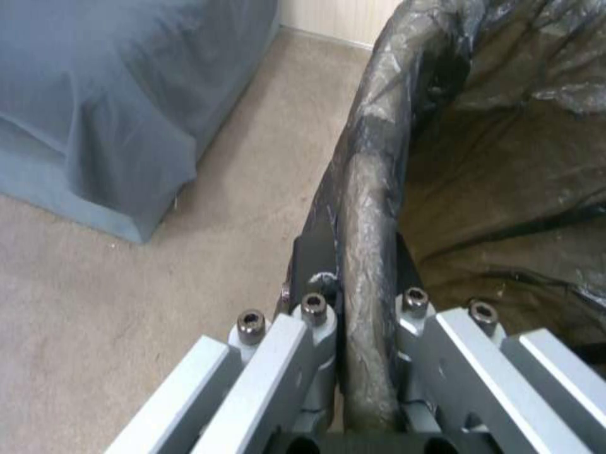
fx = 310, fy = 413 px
I'd like to know which is nearer the camera: the spot at [204, 46] or the spot at [249, 186]. spot at [204, 46]
Please report how much more distance separates the camera from the spot at [273, 182] than from the spot at [60, 297]. (in inches) Number only. 6.4
What distance separates the spot at [201, 118] from the camera, in inches? Number only. 22.8
Depth reading at the spot at [172, 262], in inches? Number only. 23.1
Compute the depth of the spot at [228, 159] in camera coordinates. (in inches) Number only. 28.9
Measure how far the spot at [201, 118] and the spot at [172, 262] are from each other. (in inches) Number only. 8.3
